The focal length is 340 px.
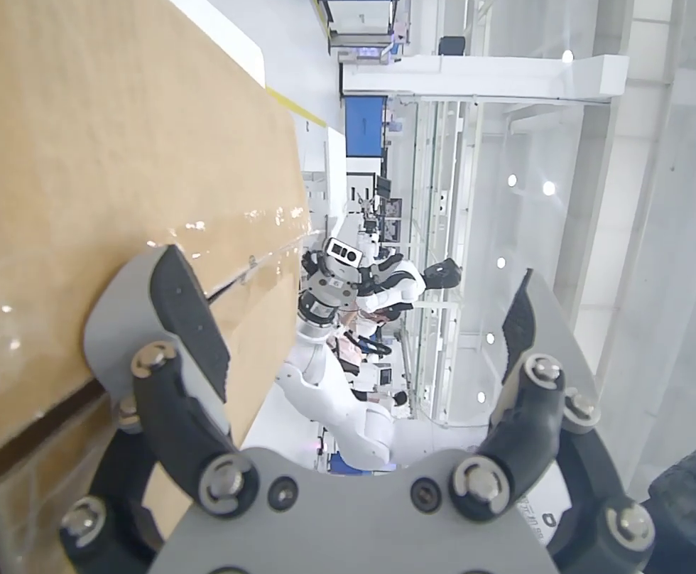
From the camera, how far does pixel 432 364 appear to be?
941.0cm

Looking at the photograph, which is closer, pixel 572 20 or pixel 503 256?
pixel 572 20

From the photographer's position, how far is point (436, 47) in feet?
22.246

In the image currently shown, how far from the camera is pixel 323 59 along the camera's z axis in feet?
15.713

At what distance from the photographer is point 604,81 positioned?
5706 mm

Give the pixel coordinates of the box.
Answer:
(69, 129)

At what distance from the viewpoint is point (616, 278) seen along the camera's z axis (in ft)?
22.719

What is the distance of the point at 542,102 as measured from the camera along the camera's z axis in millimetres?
6569

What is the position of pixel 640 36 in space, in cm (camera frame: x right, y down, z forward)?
(543.0, -460.3, 534.3)

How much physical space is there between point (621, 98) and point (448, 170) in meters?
3.794

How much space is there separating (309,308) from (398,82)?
7497mm

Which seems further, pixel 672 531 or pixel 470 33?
pixel 470 33

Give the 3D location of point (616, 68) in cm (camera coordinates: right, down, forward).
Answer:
(502.0, -406.2, 560.7)

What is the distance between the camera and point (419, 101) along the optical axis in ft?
24.519

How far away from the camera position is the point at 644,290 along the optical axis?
6.329 metres

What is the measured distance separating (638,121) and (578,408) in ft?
28.649

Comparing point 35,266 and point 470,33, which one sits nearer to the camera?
point 35,266

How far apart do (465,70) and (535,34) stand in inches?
74.49
